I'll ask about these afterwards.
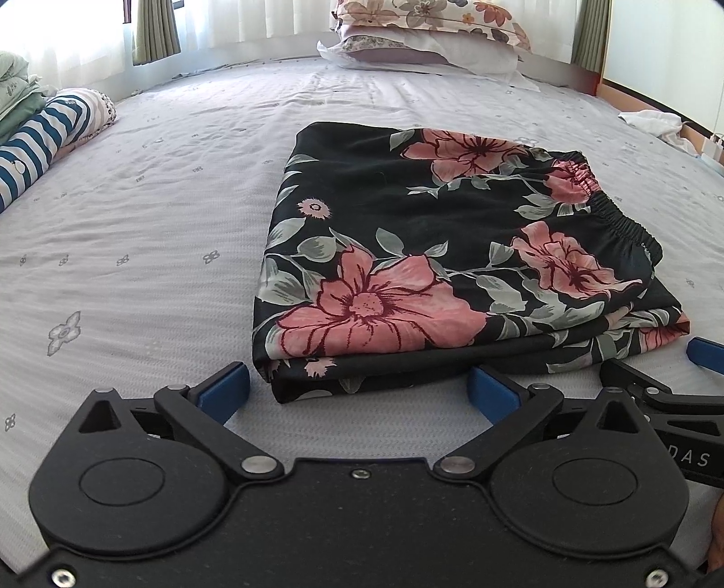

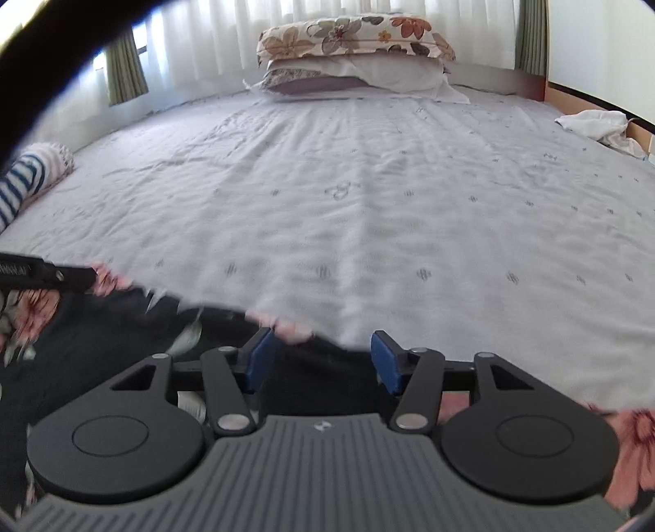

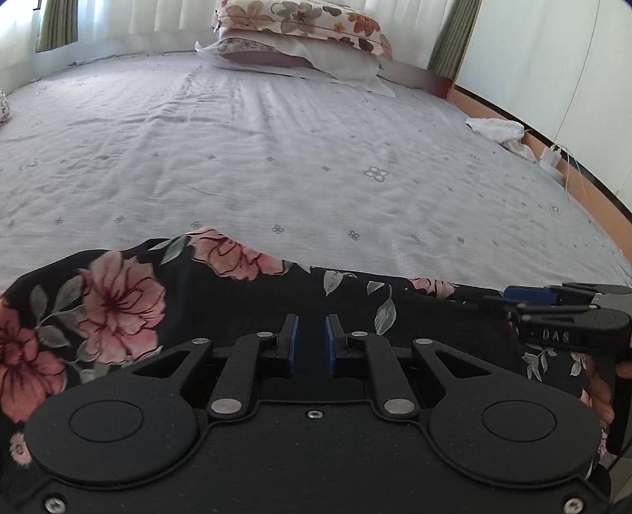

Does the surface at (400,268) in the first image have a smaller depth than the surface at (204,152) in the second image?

Yes.

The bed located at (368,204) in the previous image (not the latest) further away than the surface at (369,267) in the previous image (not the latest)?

Yes.

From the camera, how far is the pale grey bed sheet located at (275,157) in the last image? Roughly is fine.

0.43 m.

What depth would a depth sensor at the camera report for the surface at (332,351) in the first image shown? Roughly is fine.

0.14 m.

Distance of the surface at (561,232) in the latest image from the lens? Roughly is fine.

0.52 m.

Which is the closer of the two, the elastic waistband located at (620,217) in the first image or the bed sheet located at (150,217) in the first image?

The elastic waistband.

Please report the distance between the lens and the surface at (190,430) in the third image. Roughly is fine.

0.05 m.

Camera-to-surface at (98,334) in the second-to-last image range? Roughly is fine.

0.20 m.

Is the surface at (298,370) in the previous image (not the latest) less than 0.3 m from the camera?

Yes.

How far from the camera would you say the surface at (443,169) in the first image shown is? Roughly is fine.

0.30 m.

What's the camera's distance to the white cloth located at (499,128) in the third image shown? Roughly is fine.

0.99 m.

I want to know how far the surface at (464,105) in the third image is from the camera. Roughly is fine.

1.38 m.

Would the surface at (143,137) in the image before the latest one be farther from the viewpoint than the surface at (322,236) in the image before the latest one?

Yes.

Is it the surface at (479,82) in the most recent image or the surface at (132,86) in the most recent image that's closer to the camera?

The surface at (132,86) in the most recent image.

